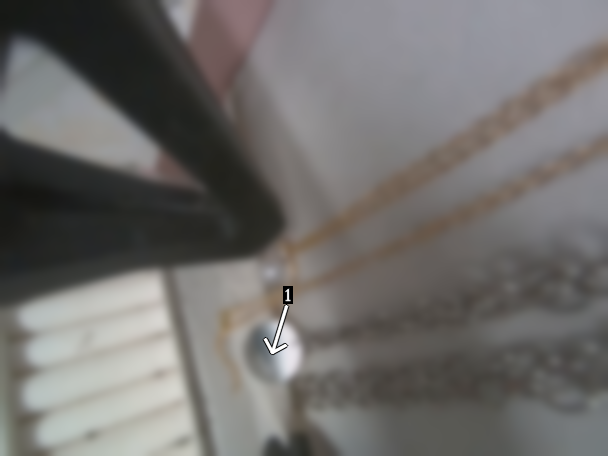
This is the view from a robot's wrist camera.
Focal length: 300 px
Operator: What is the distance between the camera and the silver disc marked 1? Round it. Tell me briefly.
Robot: That's 4 inches.
